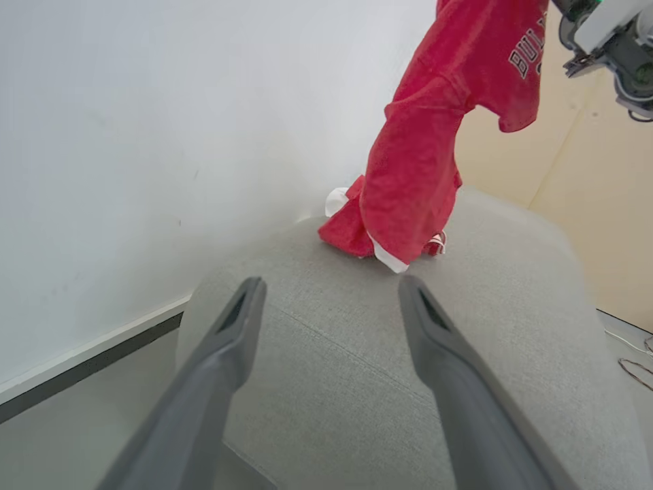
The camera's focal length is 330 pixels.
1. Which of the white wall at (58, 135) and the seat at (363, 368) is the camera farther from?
The white wall
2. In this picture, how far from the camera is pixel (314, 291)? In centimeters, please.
Roughly 38.5 centimetres
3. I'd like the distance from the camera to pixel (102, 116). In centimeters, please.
Roughly 42.6 centimetres
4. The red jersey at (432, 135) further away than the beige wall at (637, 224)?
No
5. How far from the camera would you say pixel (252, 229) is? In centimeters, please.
Roughly 82.2 centimetres
